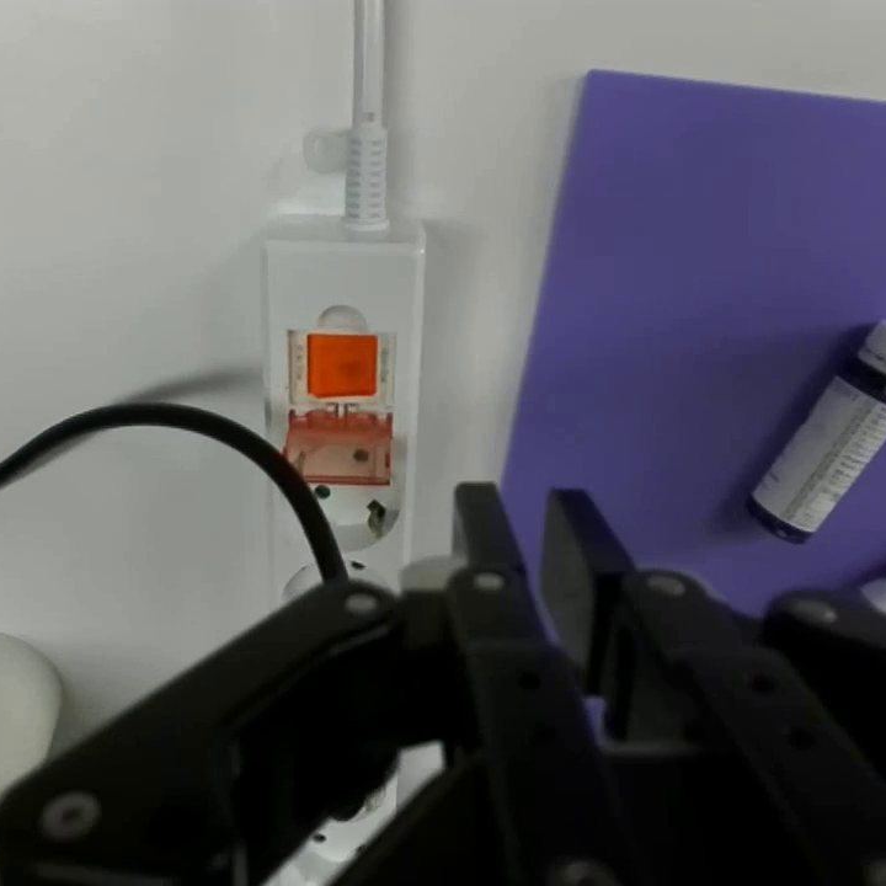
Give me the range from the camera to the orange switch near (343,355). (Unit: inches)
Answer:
10.9 inches.
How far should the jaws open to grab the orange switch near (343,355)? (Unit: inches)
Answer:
0.9 inches.
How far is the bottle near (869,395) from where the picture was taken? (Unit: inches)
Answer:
11.6 inches.
